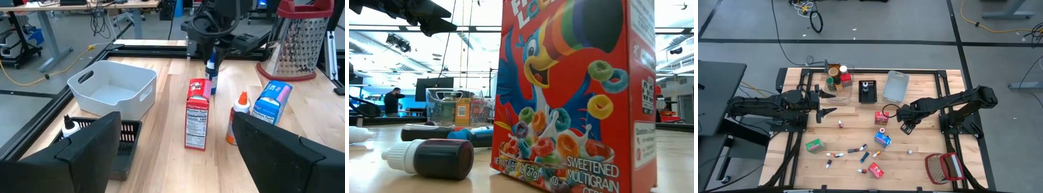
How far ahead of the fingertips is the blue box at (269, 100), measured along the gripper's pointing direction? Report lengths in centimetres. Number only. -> 19.8
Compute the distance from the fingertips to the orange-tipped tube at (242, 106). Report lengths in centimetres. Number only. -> 28.8
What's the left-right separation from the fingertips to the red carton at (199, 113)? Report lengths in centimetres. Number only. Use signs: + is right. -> +5.6
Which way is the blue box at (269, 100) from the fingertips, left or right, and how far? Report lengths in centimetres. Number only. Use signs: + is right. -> +16.3
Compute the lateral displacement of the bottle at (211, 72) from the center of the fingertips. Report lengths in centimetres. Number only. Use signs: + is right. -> +12.0
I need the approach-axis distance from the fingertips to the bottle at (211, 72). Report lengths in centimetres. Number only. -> 40.6
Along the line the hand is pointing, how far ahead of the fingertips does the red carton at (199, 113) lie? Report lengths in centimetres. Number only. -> 21.4
